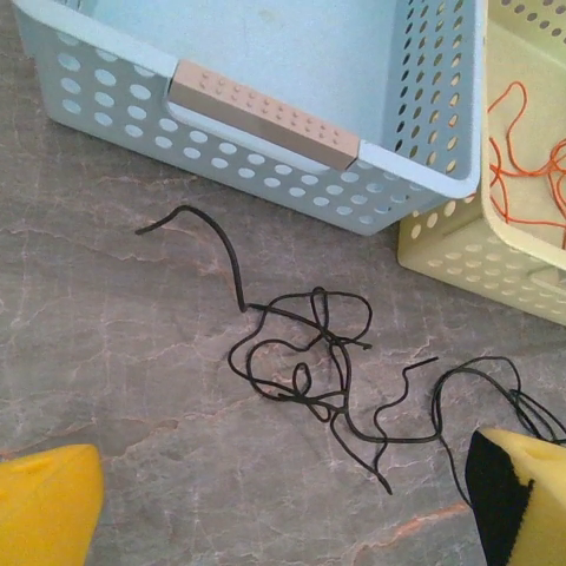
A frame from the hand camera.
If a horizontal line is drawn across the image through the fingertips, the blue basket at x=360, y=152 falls above it.
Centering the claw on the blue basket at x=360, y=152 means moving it 31 millimetres right and 37 millimetres up.
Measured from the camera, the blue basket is 194 millimetres away.
